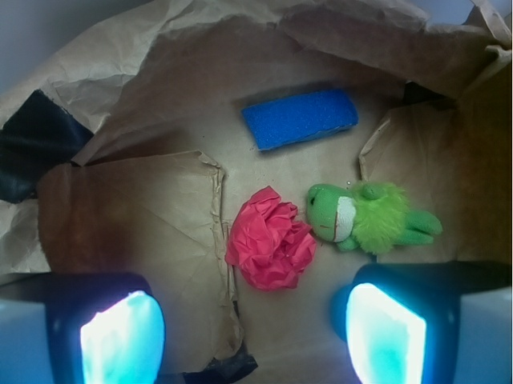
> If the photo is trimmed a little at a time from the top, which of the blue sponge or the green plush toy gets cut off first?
the blue sponge
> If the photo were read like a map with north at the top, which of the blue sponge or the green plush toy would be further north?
the blue sponge
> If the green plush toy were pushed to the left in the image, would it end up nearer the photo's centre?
yes
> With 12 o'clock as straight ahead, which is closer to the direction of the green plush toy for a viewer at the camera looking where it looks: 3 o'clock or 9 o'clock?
3 o'clock
